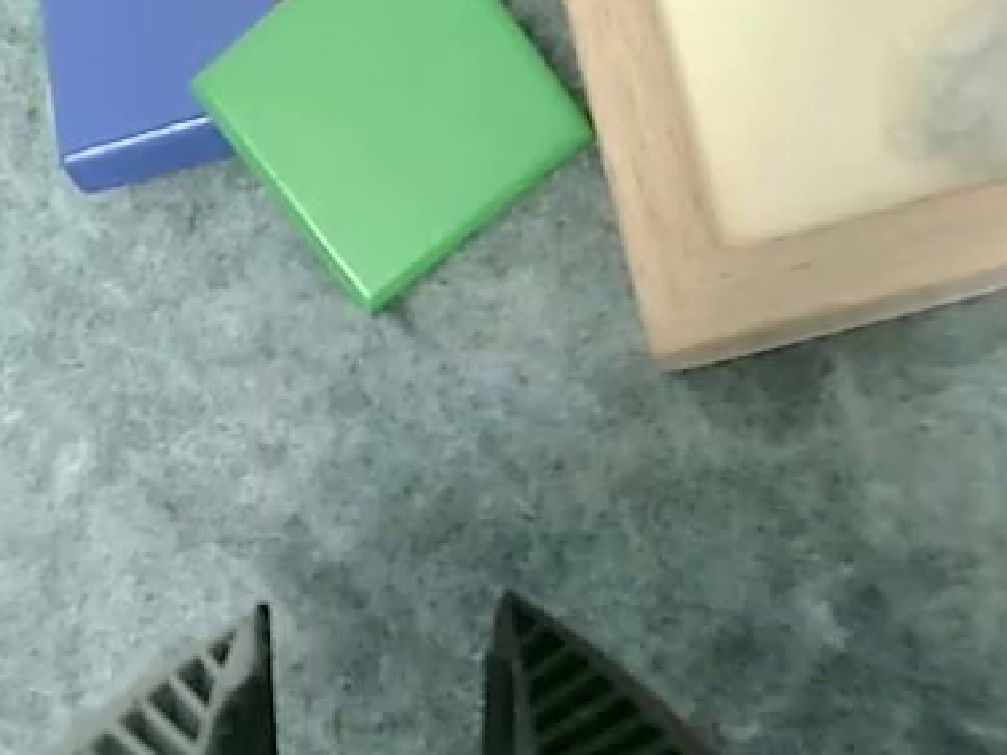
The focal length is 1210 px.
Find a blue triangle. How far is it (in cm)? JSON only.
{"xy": [140, 14], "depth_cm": 16.0}
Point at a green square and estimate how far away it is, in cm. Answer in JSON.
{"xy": [389, 97], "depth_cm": 14.3}
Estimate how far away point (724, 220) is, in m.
0.140
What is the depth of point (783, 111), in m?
0.140
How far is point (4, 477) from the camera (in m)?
0.162
